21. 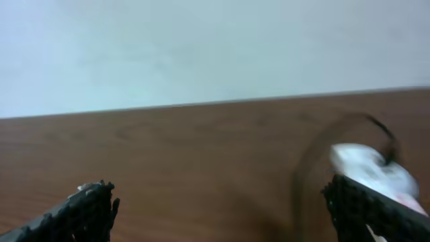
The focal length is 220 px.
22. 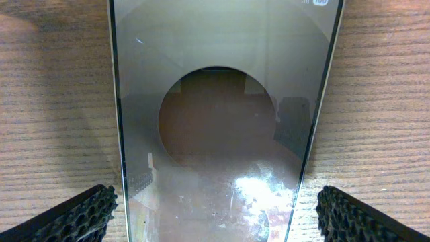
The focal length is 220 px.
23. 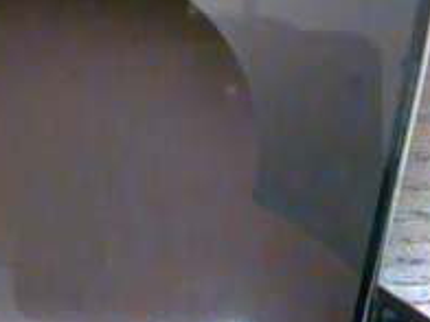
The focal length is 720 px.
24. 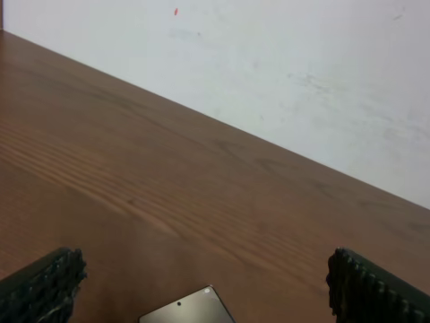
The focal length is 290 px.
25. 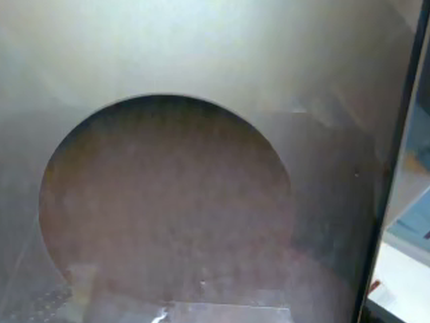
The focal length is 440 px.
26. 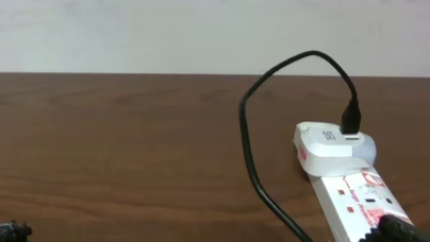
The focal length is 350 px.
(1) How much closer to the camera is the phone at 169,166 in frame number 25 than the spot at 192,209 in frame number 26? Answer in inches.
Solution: 10 inches.
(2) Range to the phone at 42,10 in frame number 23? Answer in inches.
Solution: 3 inches.
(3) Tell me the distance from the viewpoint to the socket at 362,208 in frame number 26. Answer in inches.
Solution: 12 inches.
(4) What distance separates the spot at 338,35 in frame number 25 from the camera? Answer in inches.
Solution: 3 inches.
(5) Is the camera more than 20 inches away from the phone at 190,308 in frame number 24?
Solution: Nope.
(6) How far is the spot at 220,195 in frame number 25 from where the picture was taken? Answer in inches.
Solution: 3 inches.
